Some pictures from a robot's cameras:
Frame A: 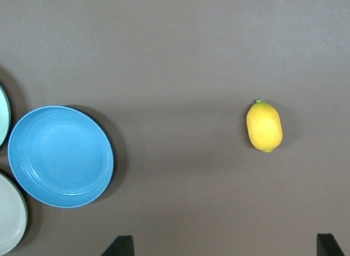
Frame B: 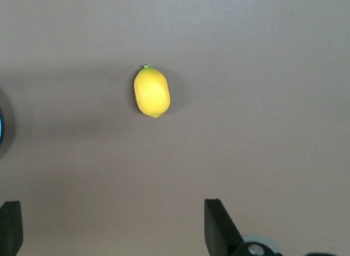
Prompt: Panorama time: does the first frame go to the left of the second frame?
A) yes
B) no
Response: A

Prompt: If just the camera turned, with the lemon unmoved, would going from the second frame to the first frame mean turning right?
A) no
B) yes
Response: A

